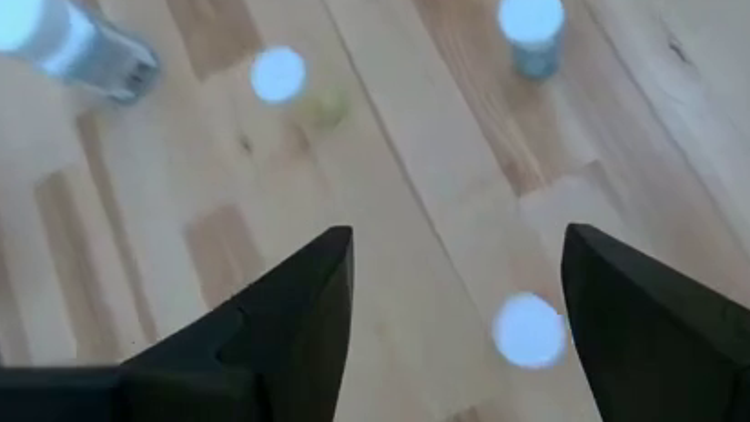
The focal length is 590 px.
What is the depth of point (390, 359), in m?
0.299
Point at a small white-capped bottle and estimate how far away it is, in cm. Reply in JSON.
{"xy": [35, 26], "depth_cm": 28.7}
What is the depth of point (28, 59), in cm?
29.8
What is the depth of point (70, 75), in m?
0.313
